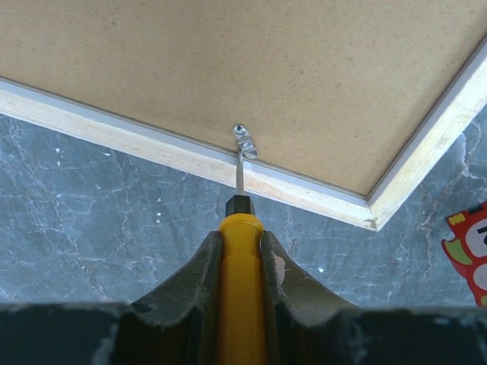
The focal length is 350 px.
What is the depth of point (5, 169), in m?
0.235
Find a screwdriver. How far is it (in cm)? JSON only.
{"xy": [242, 341], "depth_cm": 9.4}
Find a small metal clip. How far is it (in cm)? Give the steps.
Position in the image: (249, 152)
Endpoints: (236, 124), (253, 159)
Apparent span = sqrt((253 - 236)^2 + (159 - 124)^2) = 39 px
Actual span ≈ 2.2 cm
Distance = focal length * actual span / apparent span = 350 * 2.2 / 39 = 19.7 cm
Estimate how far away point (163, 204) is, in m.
0.244
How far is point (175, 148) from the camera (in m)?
0.190
